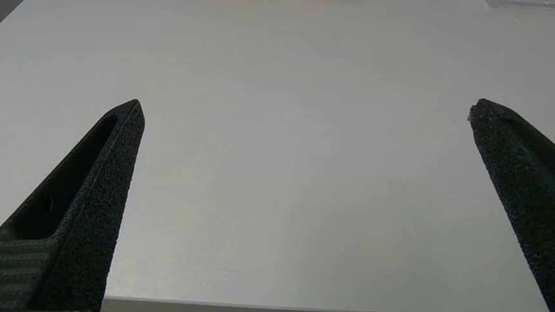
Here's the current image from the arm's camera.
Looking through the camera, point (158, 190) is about 25.9 cm away.
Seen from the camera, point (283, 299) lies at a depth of 21.7 cm.
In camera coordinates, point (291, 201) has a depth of 25.8 cm.
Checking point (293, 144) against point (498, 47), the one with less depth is point (293, 144).
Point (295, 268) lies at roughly 22.9 cm from the camera.
